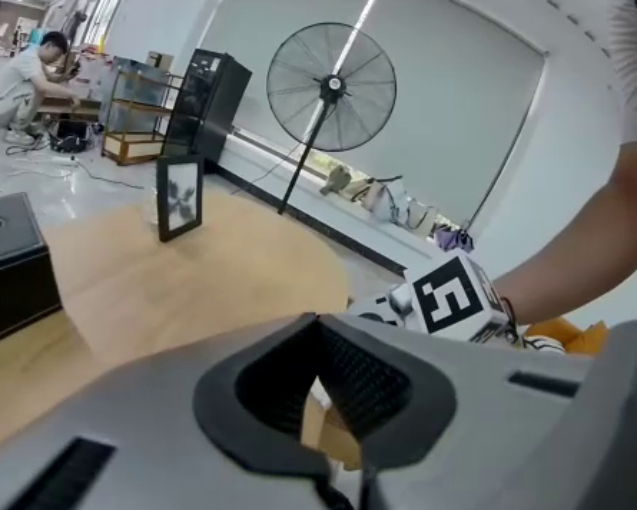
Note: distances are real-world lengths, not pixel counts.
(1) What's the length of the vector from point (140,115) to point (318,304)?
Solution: 278 cm
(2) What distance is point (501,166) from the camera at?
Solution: 149 cm
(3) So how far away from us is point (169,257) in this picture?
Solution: 34 cm
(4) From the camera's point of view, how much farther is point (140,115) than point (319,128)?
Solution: 44 cm
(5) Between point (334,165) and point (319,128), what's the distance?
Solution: 69 cm
